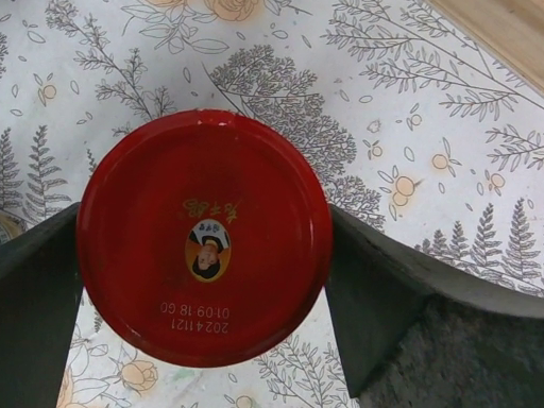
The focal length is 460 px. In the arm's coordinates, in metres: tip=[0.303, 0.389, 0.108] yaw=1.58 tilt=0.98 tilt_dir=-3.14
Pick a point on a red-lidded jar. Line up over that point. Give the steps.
Red-lidded jar: pixel (205, 224)
Where the gripper would land: (202, 211)
Gap right in the image ≈ 0.001 m
Gap up in the image ≈ -0.003 m
Image right, in the arm's axes = (cos(yaw), sin(yaw)) = (cos(1.58), sin(1.58)) = (-0.009, 1.000)
Image up, in the arm's axes = (-sin(yaw), cos(yaw)) = (-1.000, -0.009)
Move = gap right · image right + gap up · image up = 0.001 · (-0.009, 1.000) + (-0.003) · (-1.000, -0.009) = (0.003, 0.001) m
Target = tip + move = (0.303, 0.389) + (0.003, 0.001) = (0.306, 0.390) m
Distance to move = √(0.003² + 0.001²) = 0.003 m
Lined up before the move (within 0.02 m)? 0.003 < 0.02, so yes
